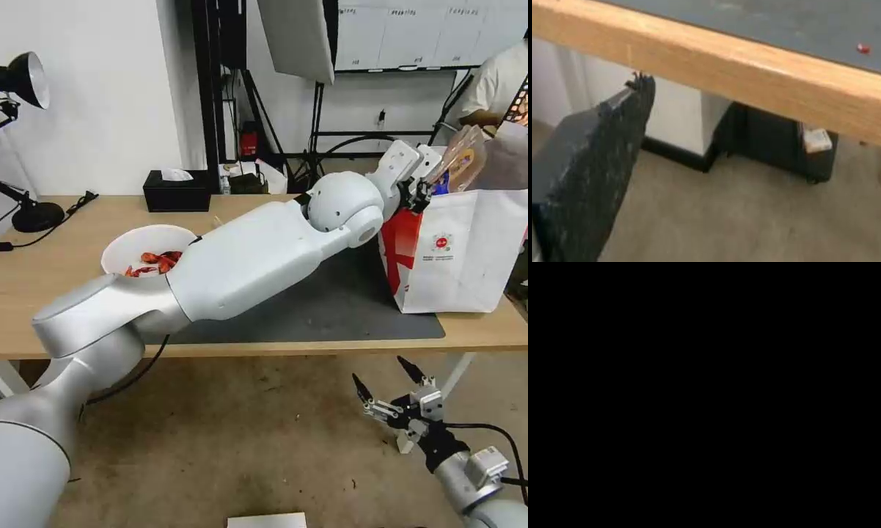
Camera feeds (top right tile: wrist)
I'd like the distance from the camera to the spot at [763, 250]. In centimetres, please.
Somewhere near 107.1 cm.
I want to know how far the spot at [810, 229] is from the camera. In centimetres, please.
The spot at [810, 229] sits about 110.9 cm away.
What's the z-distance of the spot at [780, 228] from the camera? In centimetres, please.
The spot at [780, 228] sits about 112.0 cm away.
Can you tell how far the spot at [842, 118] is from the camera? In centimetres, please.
It's roughly 19.1 cm from the lens.
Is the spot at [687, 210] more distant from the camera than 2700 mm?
No
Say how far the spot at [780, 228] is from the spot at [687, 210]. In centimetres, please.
Close to 30.4 cm.
